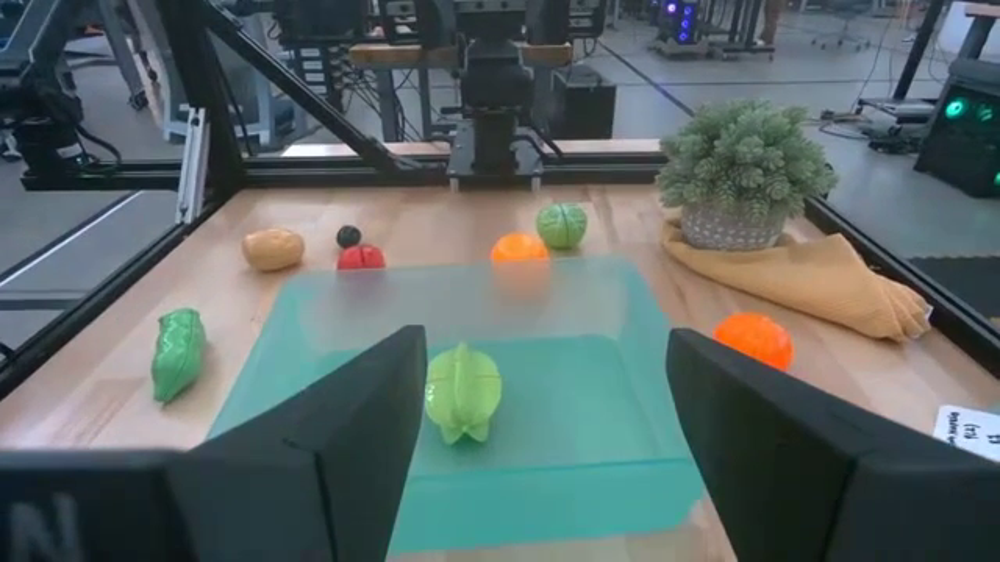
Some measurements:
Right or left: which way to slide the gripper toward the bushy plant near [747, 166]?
right
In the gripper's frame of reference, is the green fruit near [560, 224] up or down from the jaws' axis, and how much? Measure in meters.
down 0.073 m
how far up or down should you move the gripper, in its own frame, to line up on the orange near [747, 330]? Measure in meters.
down 0.105 m
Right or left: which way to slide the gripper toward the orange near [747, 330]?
right
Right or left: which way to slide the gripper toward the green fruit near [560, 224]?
right
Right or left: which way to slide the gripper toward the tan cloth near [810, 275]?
right
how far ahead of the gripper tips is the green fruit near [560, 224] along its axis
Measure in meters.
0.399 m
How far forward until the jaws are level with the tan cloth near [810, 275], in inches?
12.2 in
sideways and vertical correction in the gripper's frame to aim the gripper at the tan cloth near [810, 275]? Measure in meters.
right 0.256 m and down 0.095 m
